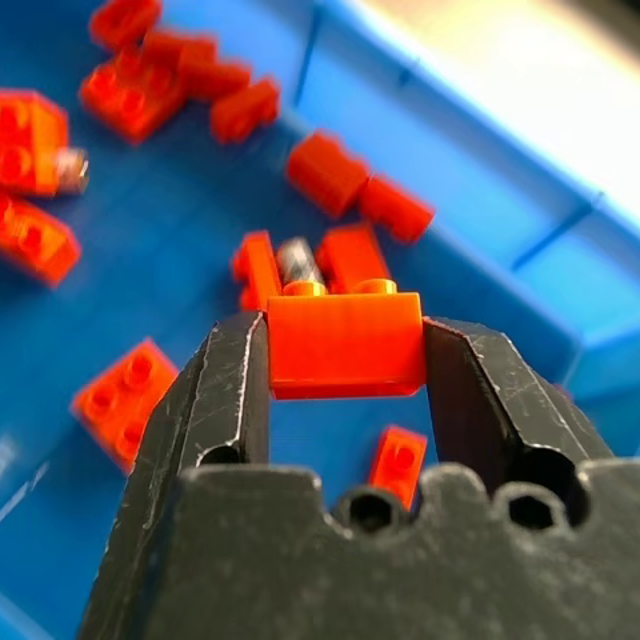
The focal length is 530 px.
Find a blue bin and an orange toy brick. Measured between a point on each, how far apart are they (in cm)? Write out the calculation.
Blue bin: pixel (3, 496), depth ≈ 15.9 cm
Orange toy brick: pixel (116, 406), depth ≈ 15.8 cm
Difference across the image ≈ 4.5 cm
Depth difference = 15.9 - 15.8 = 0.1 cm
Straight-line distance = √(difference across the image² + depth difference²) = √(4.5² + 0.1²) = 4.5 cm
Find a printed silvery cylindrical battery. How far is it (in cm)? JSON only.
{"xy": [294, 256], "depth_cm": 19.0}
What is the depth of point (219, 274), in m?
0.198
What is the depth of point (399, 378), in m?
0.107
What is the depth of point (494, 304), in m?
0.210
